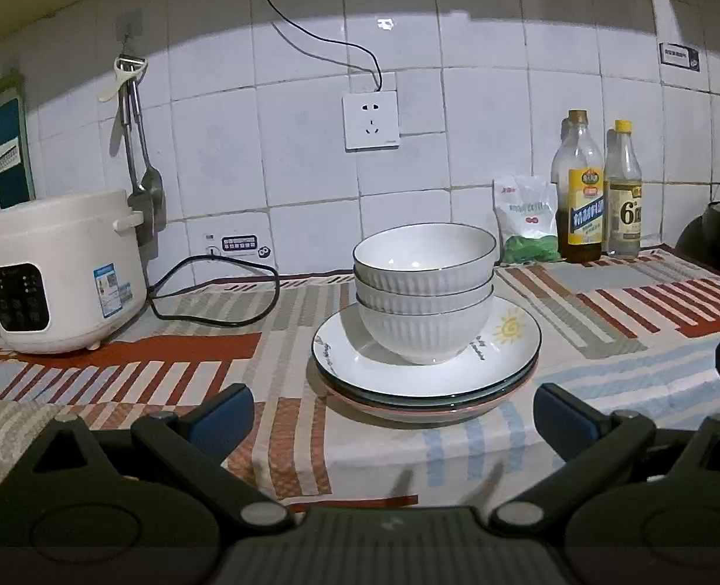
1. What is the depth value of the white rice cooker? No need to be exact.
0.47 meters.
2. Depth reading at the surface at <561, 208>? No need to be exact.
0.68 meters.
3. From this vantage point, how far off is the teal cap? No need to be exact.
Not in frame.
